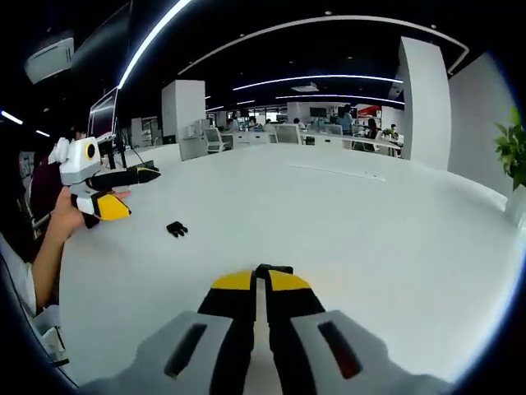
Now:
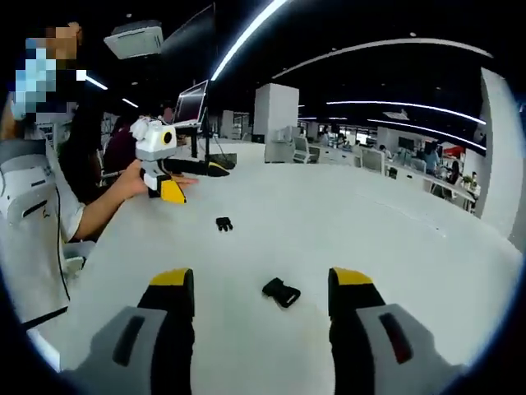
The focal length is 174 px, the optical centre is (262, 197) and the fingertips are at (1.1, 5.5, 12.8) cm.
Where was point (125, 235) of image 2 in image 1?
[82, 276]
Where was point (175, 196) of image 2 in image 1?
[117, 210]
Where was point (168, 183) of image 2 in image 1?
[105, 198]
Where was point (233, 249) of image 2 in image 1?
[197, 252]
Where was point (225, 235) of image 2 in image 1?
[183, 240]
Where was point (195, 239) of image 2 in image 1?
[157, 254]
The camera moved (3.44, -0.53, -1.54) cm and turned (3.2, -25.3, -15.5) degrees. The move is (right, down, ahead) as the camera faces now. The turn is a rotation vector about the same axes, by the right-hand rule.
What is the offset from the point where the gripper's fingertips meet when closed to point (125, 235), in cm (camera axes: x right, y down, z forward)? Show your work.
Match in image 1: (82, 276)
Lens distortion: too large to triangulate
Depth by eye: about 18.1 cm
Right of the camera: about -18.9 cm
Down from the camera: about 5.3 cm
Offset = (right, down, depth) - fingertips = (-18.9, 5.3, 18.1) - (1.1, 5.5, 12.8) = (-20.0, -0.2, 5.3) cm
Would closing now pinch that exact spot? no
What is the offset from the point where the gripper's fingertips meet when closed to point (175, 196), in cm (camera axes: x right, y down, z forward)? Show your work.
Match in image 1: (117, 210)
Lens distortion: too large to triangulate
Depth by eye: about 22.4 cm
Right of the camera: about -12.2 cm
Down from the camera: about -0.1 cm
Offset = (right, down, depth) - fingertips = (-12.2, -0.1, 22.4) - (1.1, 5.5, 12.8) = (-13.3, -5.6, 9.6) cm
Would closing now pinch that exact spot? no
